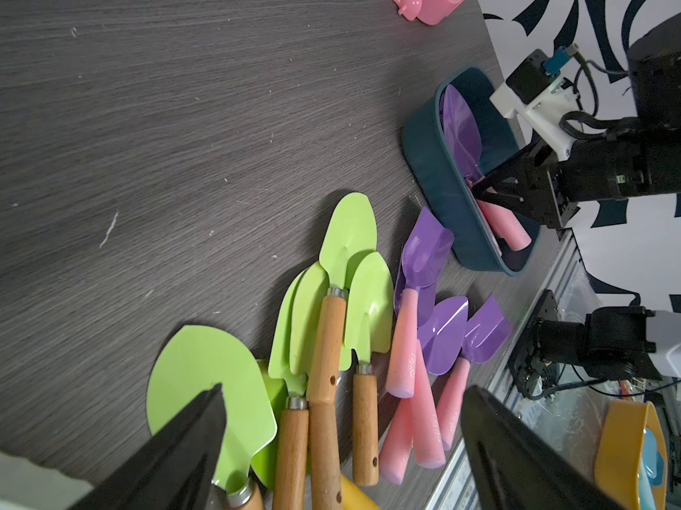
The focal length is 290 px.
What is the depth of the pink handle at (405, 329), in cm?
26.6
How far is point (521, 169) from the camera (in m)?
0.289
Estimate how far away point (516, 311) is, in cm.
47.3
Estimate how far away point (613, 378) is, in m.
0.400
